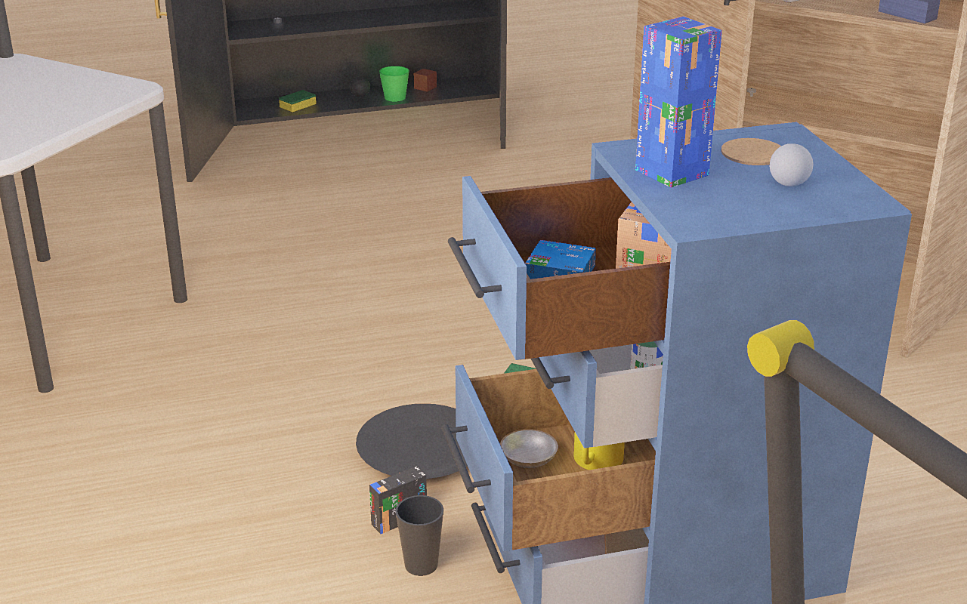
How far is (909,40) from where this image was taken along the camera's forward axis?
2.872 m

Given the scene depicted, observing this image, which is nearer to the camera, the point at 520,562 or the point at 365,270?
the point at 520,562

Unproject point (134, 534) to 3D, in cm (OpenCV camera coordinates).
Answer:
(-54.8, 36.4, 208.9)

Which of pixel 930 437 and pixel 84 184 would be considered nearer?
pixel 930 437

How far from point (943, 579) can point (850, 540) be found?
19.2 cm

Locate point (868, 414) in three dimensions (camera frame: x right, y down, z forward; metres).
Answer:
(0.425, 0.124, 1.473)

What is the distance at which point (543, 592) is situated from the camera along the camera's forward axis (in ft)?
6.076

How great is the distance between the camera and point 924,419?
236.3 centimetres

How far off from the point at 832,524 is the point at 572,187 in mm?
606

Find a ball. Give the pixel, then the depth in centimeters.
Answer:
[791, 164], 170.6 centimeters

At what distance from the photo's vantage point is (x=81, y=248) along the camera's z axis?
115.86 inches

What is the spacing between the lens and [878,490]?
2185mm

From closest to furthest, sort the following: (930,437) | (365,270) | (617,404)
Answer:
1. (930,437)
2. (617,404)
3. (365,270)

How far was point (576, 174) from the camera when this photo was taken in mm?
3289

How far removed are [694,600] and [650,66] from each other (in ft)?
2.486

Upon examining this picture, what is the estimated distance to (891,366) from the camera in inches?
99.07

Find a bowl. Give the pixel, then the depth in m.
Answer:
[529,448], 1.993 m

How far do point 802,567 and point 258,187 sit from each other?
1.930m

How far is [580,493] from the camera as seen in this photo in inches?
70.18
